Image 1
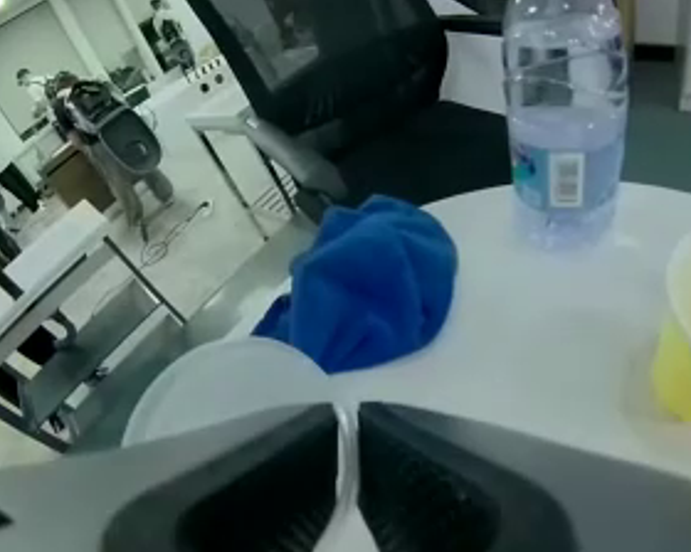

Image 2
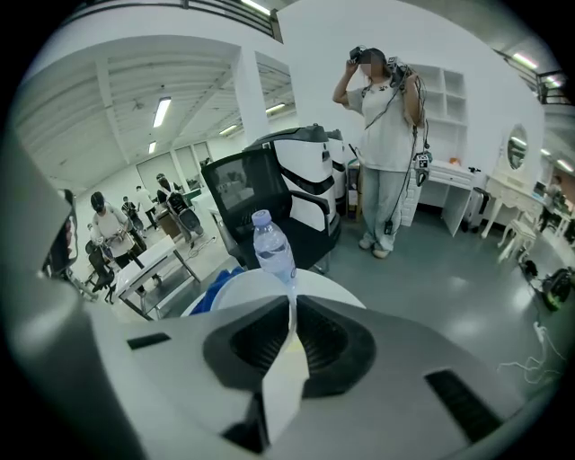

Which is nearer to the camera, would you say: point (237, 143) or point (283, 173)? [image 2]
point (283, 173)

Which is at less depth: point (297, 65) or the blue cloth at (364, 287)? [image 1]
blue cloth at (364, 287)

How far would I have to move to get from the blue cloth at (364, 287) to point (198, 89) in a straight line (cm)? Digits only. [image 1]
377.2

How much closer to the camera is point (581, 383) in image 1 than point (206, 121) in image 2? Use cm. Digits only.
306.2

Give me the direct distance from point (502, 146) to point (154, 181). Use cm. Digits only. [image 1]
264.5

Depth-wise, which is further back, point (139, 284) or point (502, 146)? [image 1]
point (139, 284)

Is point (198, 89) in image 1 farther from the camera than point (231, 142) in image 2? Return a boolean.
false

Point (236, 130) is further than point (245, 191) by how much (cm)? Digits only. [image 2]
375.3

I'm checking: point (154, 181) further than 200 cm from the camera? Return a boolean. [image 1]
true

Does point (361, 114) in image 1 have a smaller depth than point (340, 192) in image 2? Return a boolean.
true

